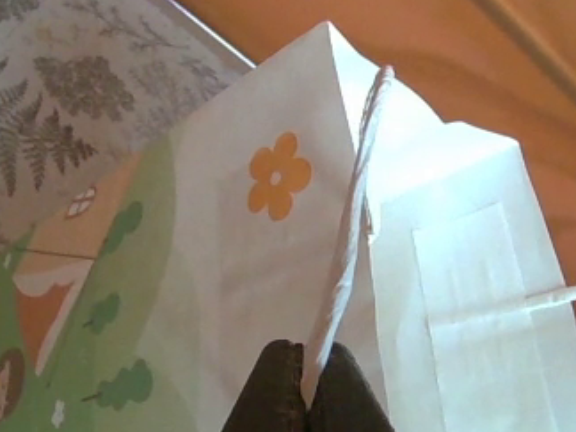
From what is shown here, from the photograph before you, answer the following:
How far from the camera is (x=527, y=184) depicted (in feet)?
0.834

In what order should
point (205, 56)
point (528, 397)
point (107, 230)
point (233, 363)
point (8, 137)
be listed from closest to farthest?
point (233, 363) → point (528, 397) → point (107, 230) → point (8, 137) → point (205, 56)

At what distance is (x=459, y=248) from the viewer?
26.5 cm

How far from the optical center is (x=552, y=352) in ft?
0.782

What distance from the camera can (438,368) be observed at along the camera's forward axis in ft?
0.851

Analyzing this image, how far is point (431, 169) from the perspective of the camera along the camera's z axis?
0.254m

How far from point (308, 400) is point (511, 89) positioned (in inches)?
23.36

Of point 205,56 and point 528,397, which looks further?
point 205,56

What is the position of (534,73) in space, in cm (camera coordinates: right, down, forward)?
(21.8, -12.6, 60.3)

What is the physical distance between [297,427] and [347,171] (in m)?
0.107

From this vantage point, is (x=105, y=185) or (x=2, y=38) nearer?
(x=105, y=185)

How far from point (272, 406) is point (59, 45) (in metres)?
0.441

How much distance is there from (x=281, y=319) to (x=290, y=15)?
46.3 centimetres

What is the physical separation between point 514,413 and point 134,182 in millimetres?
155

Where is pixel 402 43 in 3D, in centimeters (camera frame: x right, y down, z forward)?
(10.1, -15.2, 59.8)

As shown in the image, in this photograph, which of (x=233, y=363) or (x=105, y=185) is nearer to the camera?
(x=233, y=363)

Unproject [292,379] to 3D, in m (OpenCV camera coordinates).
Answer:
(0.001, 0.019, 0.082)

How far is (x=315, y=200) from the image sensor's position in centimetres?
17.7

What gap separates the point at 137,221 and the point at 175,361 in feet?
0.210

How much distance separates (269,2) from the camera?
58.3 cm

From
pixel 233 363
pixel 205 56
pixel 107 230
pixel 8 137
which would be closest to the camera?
pixel 233 363

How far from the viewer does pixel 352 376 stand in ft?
0.269

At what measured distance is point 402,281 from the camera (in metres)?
0.272
